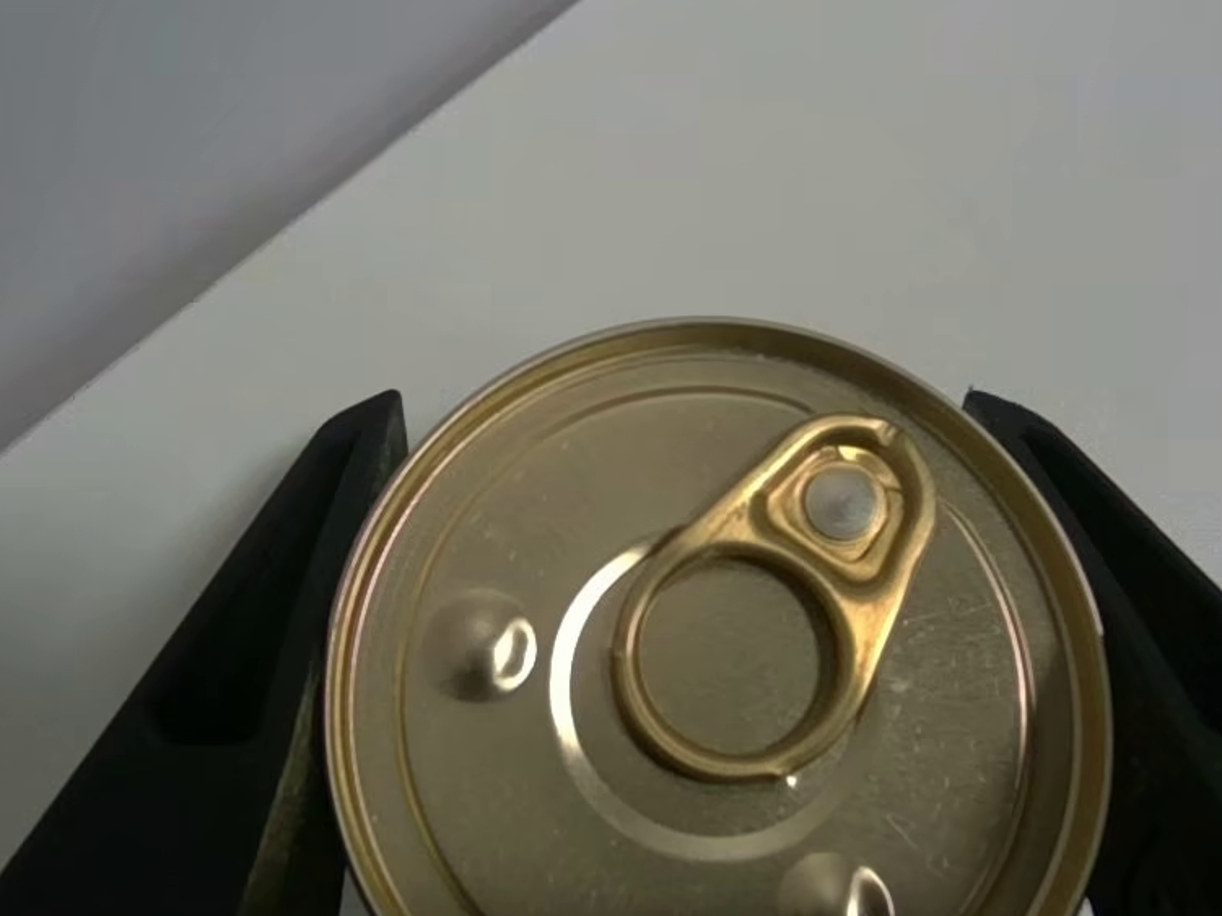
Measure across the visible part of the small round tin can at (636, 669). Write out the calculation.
Physical size ≈ 6.5 cm
Opposite edges: (322, 674), (1106, 663)
Apparent size = √((1106 - 322)² + (674 - 663)²) = 784 px
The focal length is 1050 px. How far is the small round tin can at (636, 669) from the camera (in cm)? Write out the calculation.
Distance = focal length × physical size / apparent size = 1050 × 6.5 / 784 = 8.7 cm
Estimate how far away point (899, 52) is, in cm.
16.6
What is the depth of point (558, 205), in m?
0.16
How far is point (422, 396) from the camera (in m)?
0.15
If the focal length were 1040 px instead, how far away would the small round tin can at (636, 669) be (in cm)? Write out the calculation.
Distance = focal length × physical size / apparent size = 1040 × 6.5 / 784 = 8.6 cm
